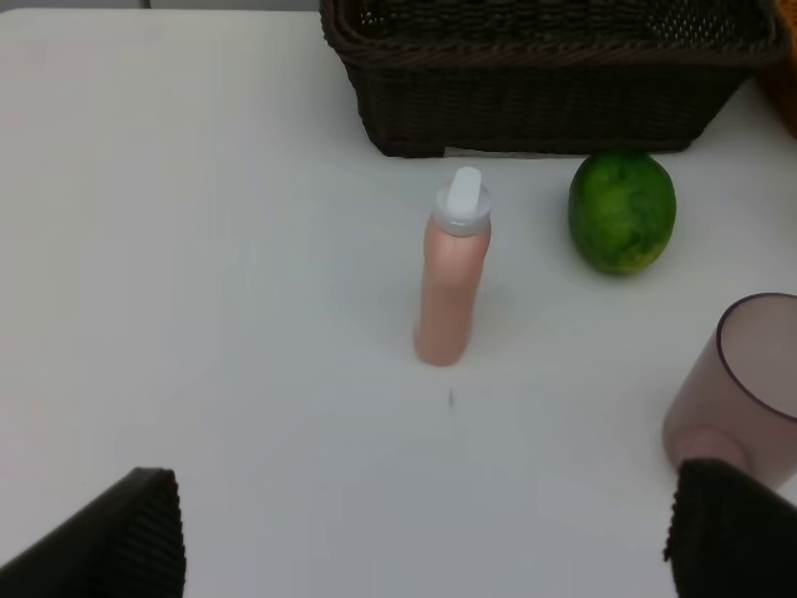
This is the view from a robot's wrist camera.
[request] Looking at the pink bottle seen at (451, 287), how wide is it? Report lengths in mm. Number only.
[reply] 29
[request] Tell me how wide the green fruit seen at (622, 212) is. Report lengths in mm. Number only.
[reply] 62
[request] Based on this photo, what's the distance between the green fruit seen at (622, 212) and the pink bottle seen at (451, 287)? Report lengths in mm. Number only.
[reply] 132
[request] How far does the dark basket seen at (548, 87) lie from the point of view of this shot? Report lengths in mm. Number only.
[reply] 480
